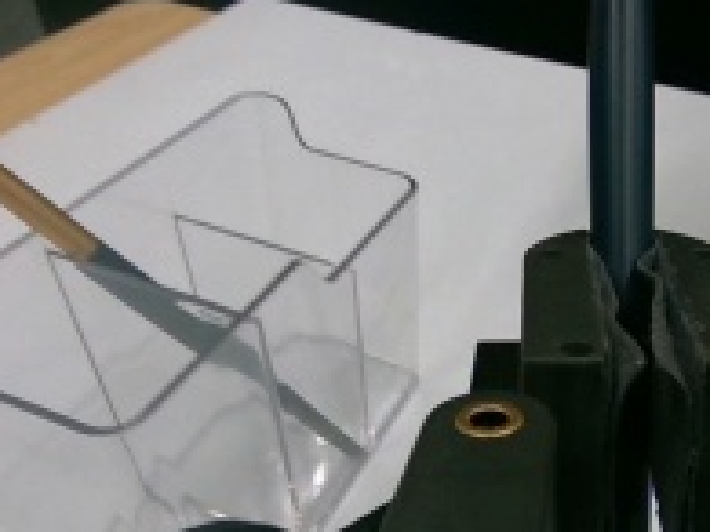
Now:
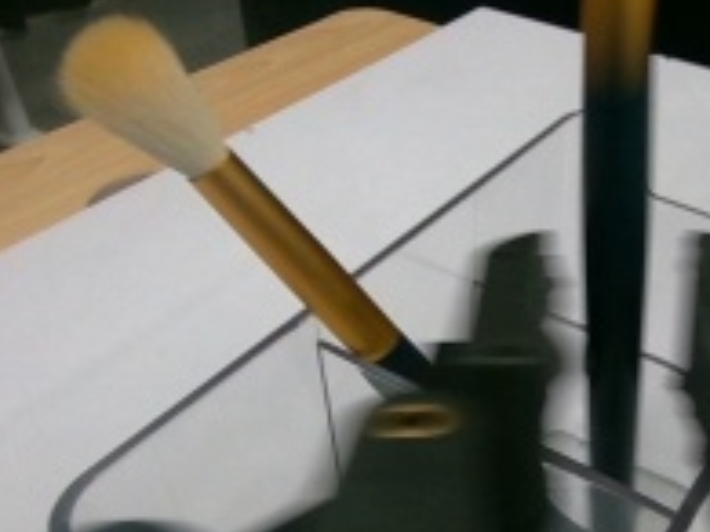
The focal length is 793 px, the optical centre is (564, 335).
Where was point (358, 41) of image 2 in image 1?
[138, 32]
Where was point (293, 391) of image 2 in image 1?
[33, 282]
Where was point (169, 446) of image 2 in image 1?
out of view
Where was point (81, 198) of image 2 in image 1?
out of view
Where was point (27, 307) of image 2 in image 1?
out of view
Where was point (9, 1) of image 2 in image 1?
out of view
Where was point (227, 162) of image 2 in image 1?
out of view
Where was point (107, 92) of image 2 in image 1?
out of view
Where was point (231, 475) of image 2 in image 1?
out of view
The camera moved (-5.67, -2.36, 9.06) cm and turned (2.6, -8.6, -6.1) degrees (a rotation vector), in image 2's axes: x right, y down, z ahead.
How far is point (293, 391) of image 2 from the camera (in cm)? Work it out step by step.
In image 1: (33, 282)
Lens distortion: small
With the camera's turn undone = (33, 282) rotated by (-2.6, 8.6, 6.1) degrees = (198, 276)
Disparity in y = 276 - 391 = -115 px
Pixels from centre = 276 - 335 = -59 px
Depth = (focal length × move down - pixels from centre × move ahead) / disparity = (793 × (-2.36) - (-59) × 9.06) / (-115) = (-1871.48 - (-534.54)) / (-115) = -1336.94 / (-115) = 11.6 cm
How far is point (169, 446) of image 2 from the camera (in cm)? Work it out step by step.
In image 1: out of view, so can't triangulate
Estimated depth ≈ 9.7 cm
